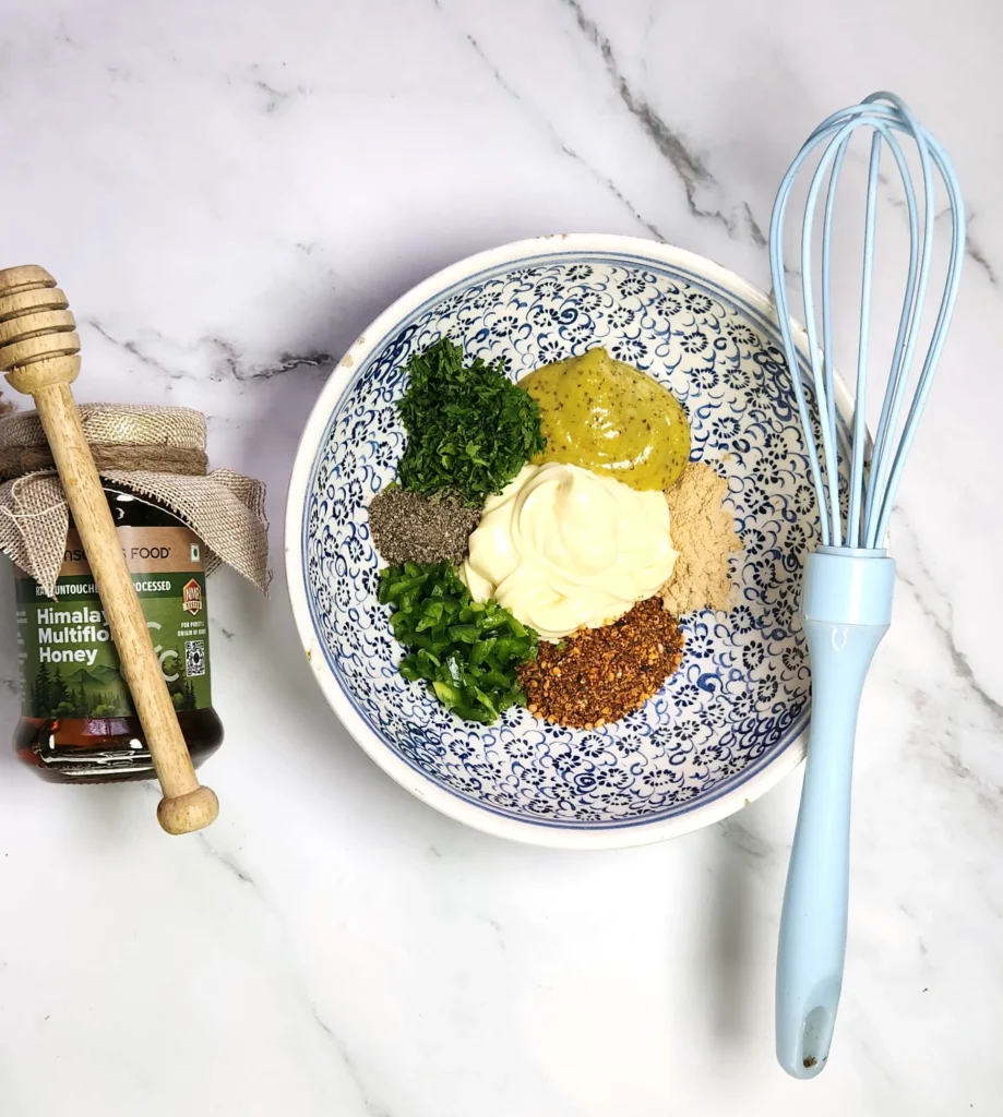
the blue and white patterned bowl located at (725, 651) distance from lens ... 43.6 centimetres
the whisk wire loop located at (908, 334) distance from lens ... 38.3 centimetres
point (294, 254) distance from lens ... 44.1 centimetres
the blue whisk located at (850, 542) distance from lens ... 38.8 centimetres
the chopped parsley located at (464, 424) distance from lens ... 42.4 centimetres
